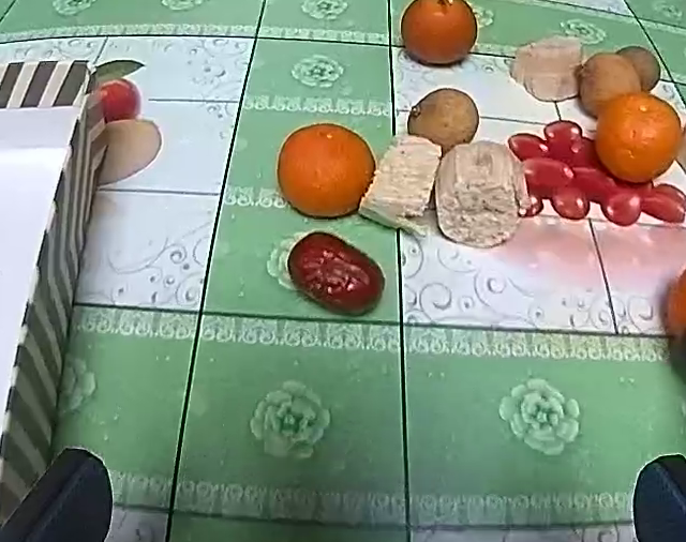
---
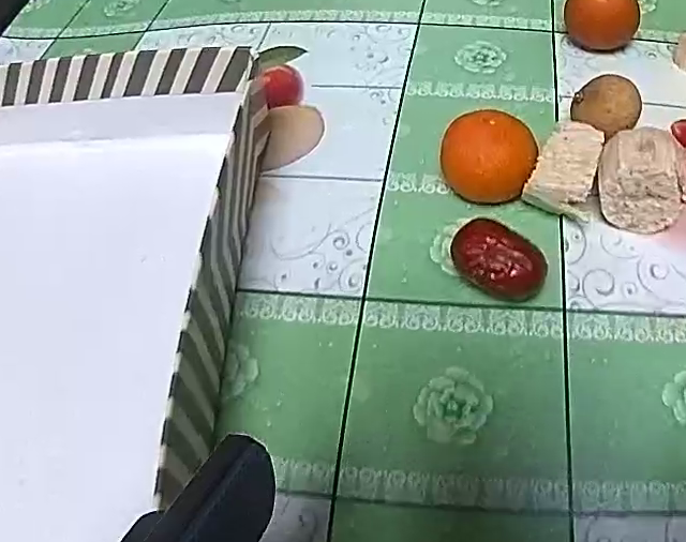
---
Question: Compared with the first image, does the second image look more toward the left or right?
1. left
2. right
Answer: 1. left

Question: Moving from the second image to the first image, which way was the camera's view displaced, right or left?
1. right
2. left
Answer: 1. right

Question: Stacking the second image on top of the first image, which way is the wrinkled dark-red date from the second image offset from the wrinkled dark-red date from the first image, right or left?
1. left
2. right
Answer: 2. right

